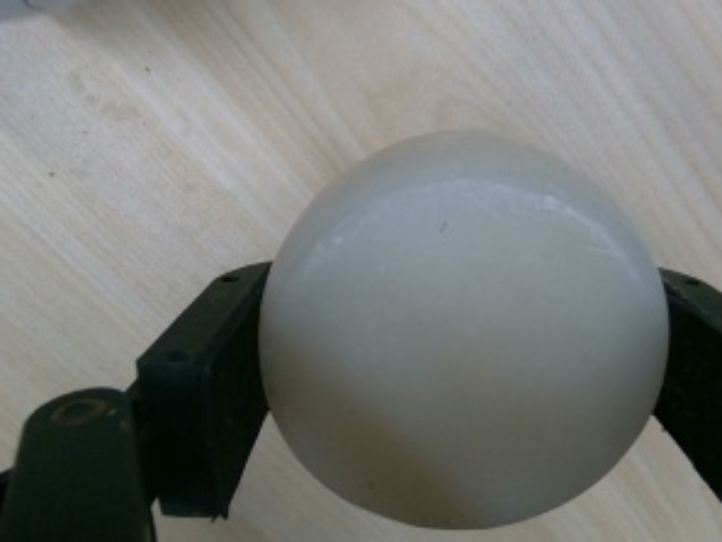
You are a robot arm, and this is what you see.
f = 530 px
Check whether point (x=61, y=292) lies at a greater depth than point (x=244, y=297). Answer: yes
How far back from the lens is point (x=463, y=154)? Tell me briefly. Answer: Estimated at 74 mm.
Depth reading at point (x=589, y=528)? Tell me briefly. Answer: About 205 mm.
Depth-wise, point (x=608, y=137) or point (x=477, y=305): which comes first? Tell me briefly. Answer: Point (x=477, y=305) is closest.
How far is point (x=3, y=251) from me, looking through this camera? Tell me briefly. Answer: Estimated at 171 mm.
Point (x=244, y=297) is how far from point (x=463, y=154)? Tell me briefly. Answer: 40 mm or so.
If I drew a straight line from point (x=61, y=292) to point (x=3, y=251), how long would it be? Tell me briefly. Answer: Roughly 20 mm in a straight line.
